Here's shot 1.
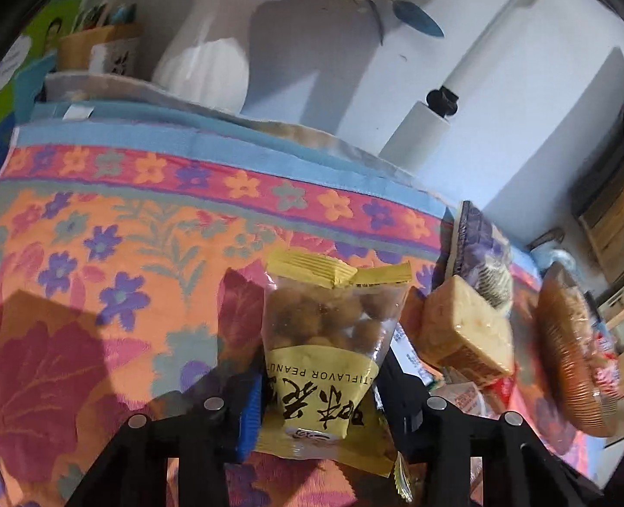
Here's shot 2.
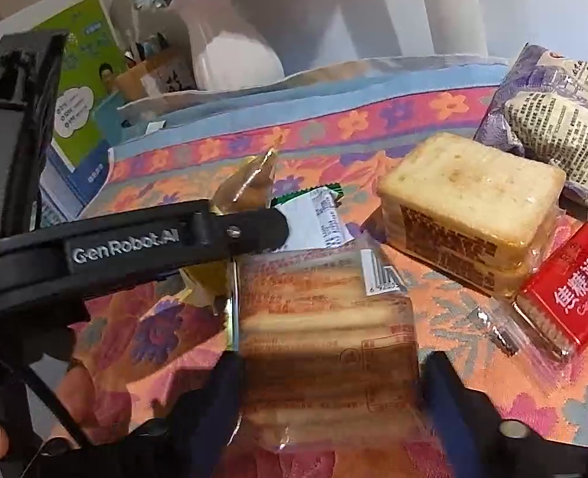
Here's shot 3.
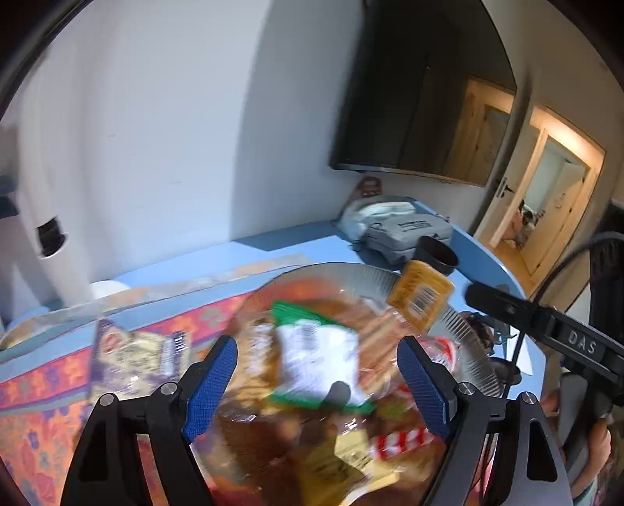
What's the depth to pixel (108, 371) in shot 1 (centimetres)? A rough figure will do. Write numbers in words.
Nine centimetres
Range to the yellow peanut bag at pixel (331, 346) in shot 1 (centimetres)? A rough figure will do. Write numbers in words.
Nine centimetres
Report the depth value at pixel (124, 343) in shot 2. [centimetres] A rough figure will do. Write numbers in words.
Twenty centimetres
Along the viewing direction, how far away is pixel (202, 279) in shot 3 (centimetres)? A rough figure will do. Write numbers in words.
Thirty-one centimetres
